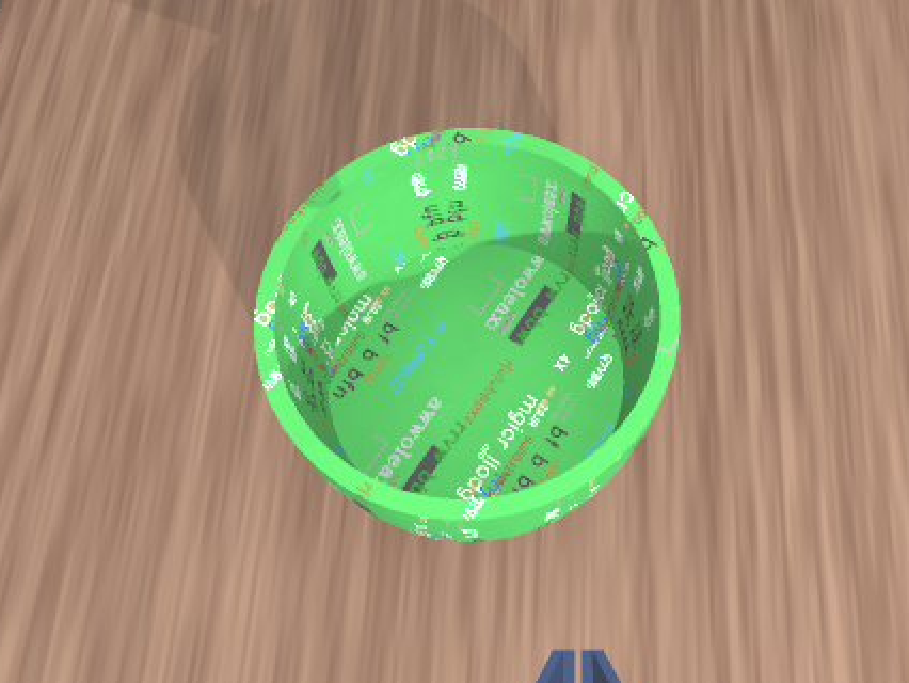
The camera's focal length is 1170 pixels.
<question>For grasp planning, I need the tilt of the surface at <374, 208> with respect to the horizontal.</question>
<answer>about 85°</answer>
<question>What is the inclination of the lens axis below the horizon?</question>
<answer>about 68°</answer>
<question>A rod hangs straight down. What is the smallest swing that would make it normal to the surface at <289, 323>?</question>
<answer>about 86°</answer>
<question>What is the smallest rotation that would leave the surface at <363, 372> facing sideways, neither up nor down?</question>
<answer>about 90°</answer>
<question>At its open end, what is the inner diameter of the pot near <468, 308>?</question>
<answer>about 92 mm</answer>
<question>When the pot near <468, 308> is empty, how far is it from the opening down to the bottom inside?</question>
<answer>about 47 mm</answer>
